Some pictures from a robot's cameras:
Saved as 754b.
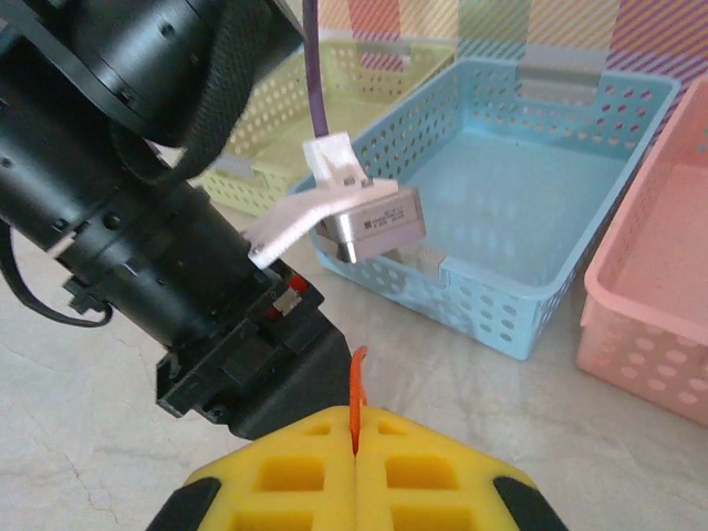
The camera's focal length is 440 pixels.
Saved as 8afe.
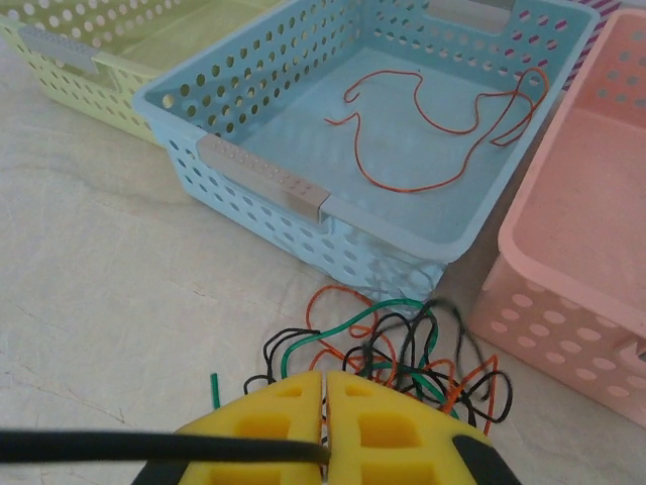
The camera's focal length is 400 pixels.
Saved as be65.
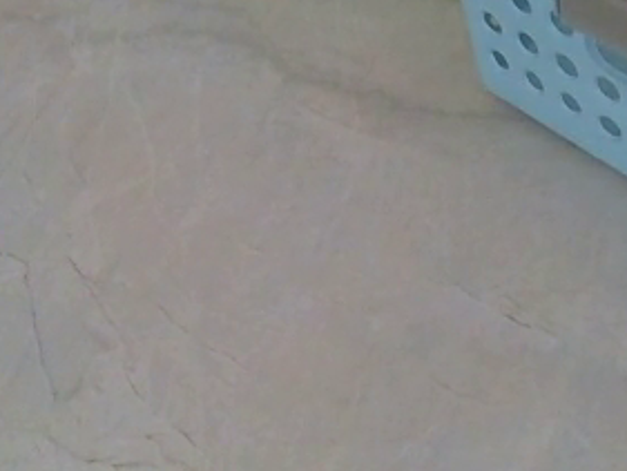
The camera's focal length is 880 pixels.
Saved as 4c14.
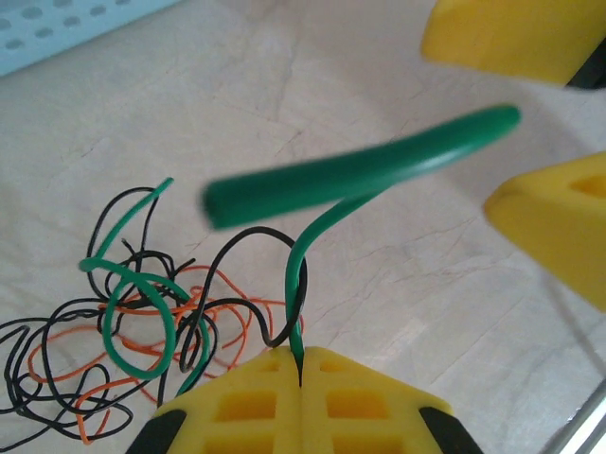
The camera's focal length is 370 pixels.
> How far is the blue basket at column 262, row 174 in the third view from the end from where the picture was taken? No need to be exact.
approximately 19 cm
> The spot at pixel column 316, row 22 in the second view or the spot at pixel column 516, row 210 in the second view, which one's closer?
the spot at pixel column 516, row 210 in the second view
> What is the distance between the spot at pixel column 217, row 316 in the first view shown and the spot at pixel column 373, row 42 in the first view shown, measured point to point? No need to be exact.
approximately 51 cm
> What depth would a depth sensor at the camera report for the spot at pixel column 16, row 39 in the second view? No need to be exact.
approximately 32 cm
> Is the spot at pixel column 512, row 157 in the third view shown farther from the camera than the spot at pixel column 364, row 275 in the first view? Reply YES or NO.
NO
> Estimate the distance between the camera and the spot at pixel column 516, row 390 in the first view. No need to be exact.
approximately 28 cm
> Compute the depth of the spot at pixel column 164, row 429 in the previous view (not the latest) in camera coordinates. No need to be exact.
approximately 26 cm
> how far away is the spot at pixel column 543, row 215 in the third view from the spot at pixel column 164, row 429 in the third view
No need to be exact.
approximately 13 cm
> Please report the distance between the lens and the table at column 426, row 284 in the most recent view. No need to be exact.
approximately 25 cm
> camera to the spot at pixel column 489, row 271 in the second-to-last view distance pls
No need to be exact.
approximately 25 cm
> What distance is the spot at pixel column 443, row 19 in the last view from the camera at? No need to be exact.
approximately 9 cm
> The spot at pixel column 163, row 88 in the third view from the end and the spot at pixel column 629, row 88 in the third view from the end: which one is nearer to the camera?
the spot at pixel column 163, row 88 in the third view from the end
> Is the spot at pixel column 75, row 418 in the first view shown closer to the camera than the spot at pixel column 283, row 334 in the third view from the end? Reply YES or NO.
NO
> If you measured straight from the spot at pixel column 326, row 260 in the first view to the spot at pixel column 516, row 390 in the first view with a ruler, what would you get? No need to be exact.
approximately 18 cm
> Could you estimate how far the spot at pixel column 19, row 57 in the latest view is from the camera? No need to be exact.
approximately 19 cm
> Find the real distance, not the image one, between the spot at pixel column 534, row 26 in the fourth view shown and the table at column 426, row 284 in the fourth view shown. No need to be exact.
approximately 18 cm
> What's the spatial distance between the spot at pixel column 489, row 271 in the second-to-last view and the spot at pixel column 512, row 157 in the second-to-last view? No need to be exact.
approximately 4 cm
